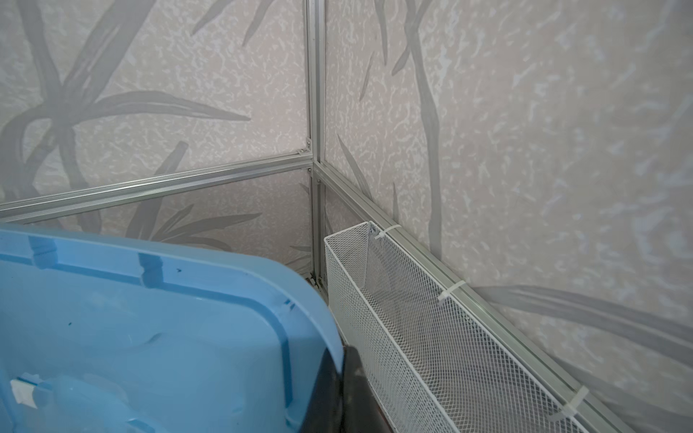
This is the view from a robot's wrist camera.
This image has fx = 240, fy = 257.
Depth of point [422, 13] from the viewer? 28.8 cm
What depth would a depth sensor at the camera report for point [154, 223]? 52.9 cm
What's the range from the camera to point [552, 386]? 22.8 cm
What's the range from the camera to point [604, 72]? 17.5 cm
